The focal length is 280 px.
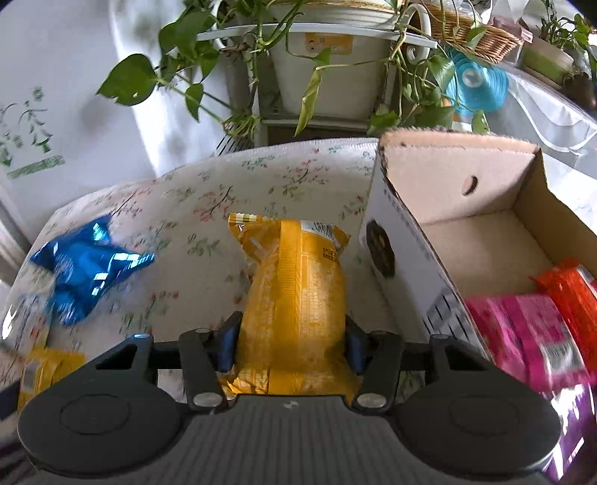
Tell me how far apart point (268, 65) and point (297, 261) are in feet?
1.52

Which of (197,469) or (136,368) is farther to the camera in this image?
(136,368)

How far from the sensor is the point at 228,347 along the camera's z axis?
0.332 feet

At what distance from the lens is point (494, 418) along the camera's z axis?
0.04 m

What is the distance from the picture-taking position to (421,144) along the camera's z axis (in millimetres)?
144

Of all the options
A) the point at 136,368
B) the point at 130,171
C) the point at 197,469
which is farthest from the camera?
the point at 130,171

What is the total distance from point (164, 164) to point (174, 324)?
0.21 metres

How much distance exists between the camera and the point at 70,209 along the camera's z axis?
27.6 centimetres

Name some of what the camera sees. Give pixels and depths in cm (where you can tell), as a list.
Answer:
- pink packet (522, 332): 10.1 cm
- orange-red packet (571, 287)
- cardboard box (410, 268): 12.9 cm
- orange-yellow snack bag (294, 299): 11.2 cm
- blue foil bag (85, 265): 15.4 cm

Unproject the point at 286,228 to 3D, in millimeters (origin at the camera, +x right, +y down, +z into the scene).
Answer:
(-2, -13, 136)

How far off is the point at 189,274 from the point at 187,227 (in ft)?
0.18

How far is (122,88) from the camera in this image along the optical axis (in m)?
0.16

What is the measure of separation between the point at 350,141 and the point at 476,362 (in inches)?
11.84

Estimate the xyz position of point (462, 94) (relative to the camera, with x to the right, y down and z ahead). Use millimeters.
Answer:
(224, -208, 265)

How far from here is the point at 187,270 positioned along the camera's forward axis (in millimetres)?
199

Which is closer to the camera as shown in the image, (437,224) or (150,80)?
(150,80)

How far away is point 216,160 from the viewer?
1.008 feet

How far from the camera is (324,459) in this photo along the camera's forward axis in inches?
1.56
